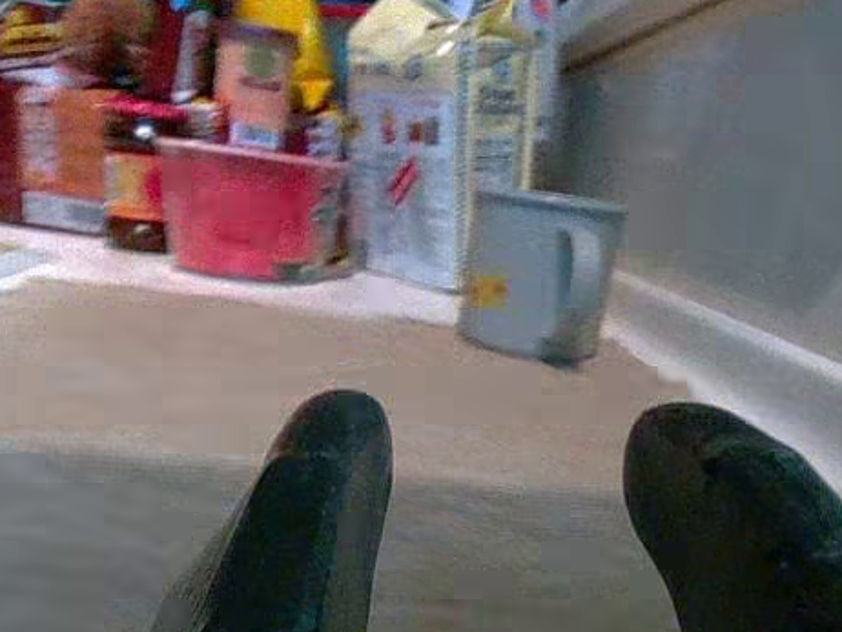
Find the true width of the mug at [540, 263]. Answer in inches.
2.8
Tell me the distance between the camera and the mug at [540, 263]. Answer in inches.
14.0
